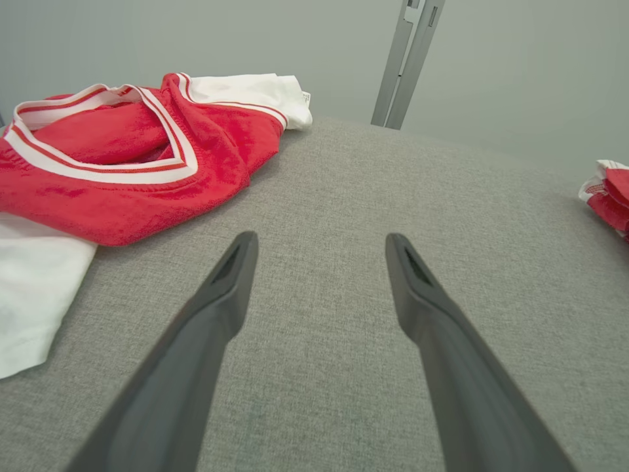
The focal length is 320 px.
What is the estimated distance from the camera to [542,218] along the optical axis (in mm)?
302

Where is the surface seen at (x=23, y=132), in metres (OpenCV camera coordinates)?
(-0.188, -0.067, 0.195)

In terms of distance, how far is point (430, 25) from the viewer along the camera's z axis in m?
0.620

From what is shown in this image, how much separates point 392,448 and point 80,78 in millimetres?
983

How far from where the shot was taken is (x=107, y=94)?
0.273m

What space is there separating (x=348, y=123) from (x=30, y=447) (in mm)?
420

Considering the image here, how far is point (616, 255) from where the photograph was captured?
0.277m

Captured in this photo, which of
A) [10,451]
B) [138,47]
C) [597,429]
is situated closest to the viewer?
[10,451]

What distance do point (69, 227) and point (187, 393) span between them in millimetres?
169

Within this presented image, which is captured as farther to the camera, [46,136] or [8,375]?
[46,136]

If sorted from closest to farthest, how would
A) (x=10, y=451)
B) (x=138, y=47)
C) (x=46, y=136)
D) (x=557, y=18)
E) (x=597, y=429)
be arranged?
(x=10, y=451), (x=597, y=429), (x=46, y=136), (x=557, y=18), (x=138, y=47)

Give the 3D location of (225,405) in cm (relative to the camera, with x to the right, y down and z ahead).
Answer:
(-4.3, 8.2, 15.6)

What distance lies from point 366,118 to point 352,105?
4.8 centimetres

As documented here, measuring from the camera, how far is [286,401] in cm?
16.1

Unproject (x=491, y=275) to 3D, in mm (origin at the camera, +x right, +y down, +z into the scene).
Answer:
(130, 29, 235)

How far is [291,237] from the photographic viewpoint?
234 millimetres

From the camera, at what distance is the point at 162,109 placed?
0.269m

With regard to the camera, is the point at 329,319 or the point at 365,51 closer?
the point at 329,319

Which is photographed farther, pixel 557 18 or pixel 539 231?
pixel 557 18

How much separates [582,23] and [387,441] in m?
0.833

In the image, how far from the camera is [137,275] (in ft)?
0.641

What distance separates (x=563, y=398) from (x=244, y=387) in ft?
0.583

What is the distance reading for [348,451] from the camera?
15.1 cm
